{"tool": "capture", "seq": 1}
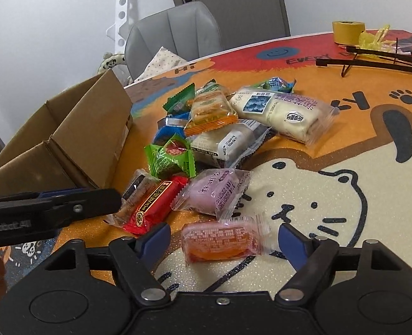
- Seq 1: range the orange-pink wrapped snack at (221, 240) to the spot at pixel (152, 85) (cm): 46.0
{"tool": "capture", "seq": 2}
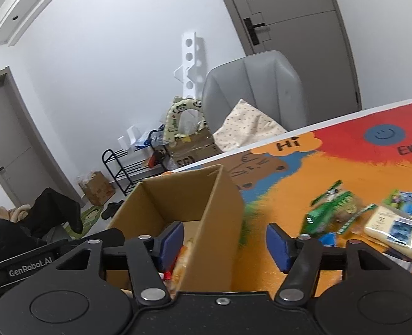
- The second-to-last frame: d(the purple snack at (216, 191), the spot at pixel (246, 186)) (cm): 2.7
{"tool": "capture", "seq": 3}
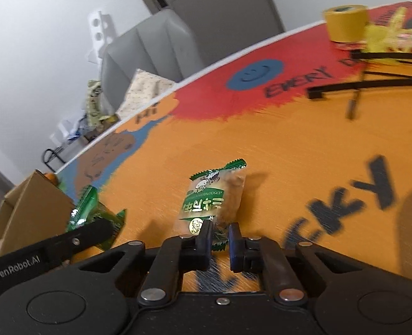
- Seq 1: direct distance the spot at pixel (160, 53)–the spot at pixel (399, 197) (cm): 110.3
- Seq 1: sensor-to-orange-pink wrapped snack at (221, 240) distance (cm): 15.1
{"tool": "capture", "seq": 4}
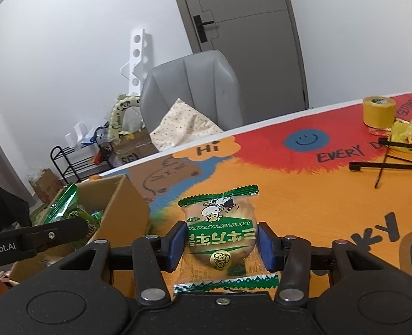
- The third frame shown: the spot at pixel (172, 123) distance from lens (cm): 36.2
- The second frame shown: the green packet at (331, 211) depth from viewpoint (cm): 25.9
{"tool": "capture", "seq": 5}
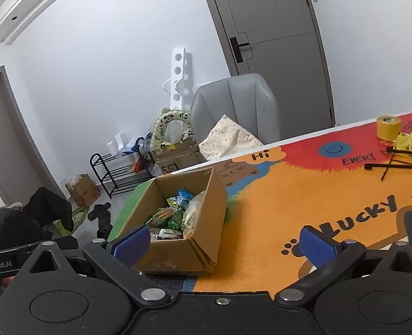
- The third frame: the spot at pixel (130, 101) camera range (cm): 94.7
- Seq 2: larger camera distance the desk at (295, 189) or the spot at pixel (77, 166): spot at pixel (77, 166)
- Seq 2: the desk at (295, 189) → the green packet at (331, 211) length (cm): 11.9
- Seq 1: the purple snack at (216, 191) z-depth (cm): 17.2
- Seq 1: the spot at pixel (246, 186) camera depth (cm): 18.4
